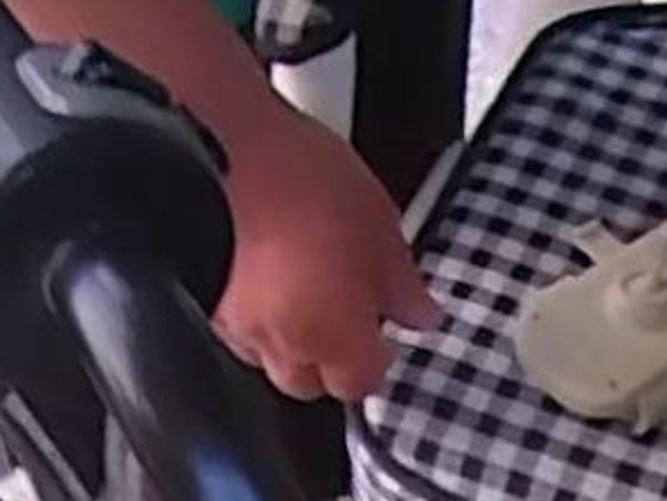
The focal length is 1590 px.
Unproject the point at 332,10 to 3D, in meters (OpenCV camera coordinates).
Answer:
(0.000, -0.094, 0.628)

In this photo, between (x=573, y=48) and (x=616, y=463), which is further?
(x=573, y=48)

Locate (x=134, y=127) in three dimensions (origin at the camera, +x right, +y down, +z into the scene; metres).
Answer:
(-0.038, -0.023, 0.305)

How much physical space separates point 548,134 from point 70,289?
0.47 m

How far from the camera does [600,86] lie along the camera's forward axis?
75.5cm

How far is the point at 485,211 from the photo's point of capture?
71.8cm

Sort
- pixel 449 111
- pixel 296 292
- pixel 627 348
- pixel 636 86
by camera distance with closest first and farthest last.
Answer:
pixel 296 292 → pixel 627 348 → pixel 636 86 → pixel 449 111

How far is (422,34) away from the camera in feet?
2.59

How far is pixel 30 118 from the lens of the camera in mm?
308

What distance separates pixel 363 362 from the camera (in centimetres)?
60.5

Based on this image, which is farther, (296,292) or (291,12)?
(291,12)

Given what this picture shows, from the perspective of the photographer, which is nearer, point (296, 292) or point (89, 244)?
point (89, 244)

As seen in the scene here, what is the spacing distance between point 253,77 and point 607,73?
266 millimetres

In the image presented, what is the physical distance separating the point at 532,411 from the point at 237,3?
236 millimetres

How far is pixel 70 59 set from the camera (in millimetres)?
318

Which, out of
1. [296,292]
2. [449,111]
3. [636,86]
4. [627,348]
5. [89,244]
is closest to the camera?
[89,244]

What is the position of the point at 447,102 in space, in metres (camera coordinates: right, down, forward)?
(0.061, -0.078, 0.847)

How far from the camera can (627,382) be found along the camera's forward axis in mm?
621

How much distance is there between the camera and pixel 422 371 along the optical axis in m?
0.66

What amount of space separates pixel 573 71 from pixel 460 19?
0.09m

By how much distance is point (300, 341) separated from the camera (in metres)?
0.58

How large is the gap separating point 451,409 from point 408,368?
0.085 ft

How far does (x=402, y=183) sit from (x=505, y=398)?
24.3cm
